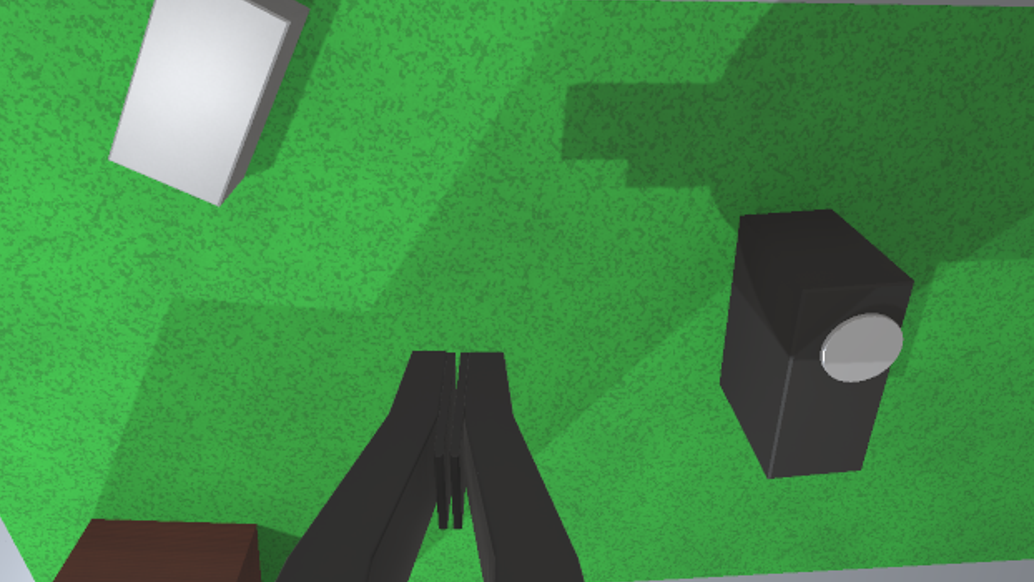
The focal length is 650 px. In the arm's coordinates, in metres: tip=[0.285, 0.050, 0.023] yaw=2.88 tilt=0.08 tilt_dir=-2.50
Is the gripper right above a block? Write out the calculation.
Block: at (205, 77)
Where the gripper would land: (465, 198)
Offset right in the image ~ -0.071 m
Offset up in the image ~ 0.047 m
Image right, in the arm's axes = (cos(yaw), sin(yaw)) = (cos(2.88), sin(2.88)) = (-0.966, 0.259)
Image up, in the arm's axes = (-sin(yaw), cos(yaw)) = (-0.259, -0.966)
Move = offset right * image right + offset up * image up = -0.071 * (-0.966, 0.259) + 0.047 * (-0.259, -0.966) = (0.056, -0.064) m
Goal = tip + move = (0.285, 0.050) + (0.056, -0.064) = (0.341, -0.014) m
Distance to move = sqrt(0.056**2 + (-0.064)**2) = 0.085 m
Lined up (within 0.02 m)? 0.085 >= 0.02, so no
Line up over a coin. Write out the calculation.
Coin: at (861, 348)
Where the gripper would land: (465, 198)
Offset right in the image ~ 0.123 m
Offset up in the image ~ -0.026 m
Image right, in the arm's axes = (cos(yaw), sin(yaw)) = (cos(2.88), sin(2.88)) = (-0.966, 0.259)
Image up, in the arm's axes = (-sin(yaw), cos(yaw)) = (-0.259, -0.966)
Move = offset right * image right + offset up * image up = 0.123 * (-0.966, 0.259) + (-0.026) * (-0.259, -0.966) = (-0.112, 0.057) m
Goal = tip + move = (0.285, 0.050) + (-0.112, 0.057) = (0.173, 0.107) m
Distance to move = sqrt((-0.112)**2 + 0.057**2) = 0.126 m
Lined up before moving (within 0.02 m)? 0.126 >= 0.02, so no
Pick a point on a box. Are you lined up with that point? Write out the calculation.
Box: at (788, 333)
Where the gripper would land: (465, 198)
Offset right in the image ~ 0.102 m
Offset up in the image ~ -0.025 m
Image right, in the arm's axes = (cos(yaw), sin(yaw)) = (cos(2.88), sin(2.88)) = (-0.966, 0.259)
Image up, in the arm's axes = (-sin(yaw), cos(yaw)) = (-0.259, -0.966)
Move = offset right * image right + offset up * image up = 0.102 * (-0.966, 0.259) + (-0.025) * (-0.259, -0.966) = (-0.092, 0.051) m
Goal = tip + move = (0.285, 0.050) + (-0.092, 0.051) = (0.193, 0.101) m
Distance to move = sqrt((-0.092)**2 + 0.051**2) = 0.105 m
Lined up (within 0.02 m)? 0.105 >= 0.02, so no
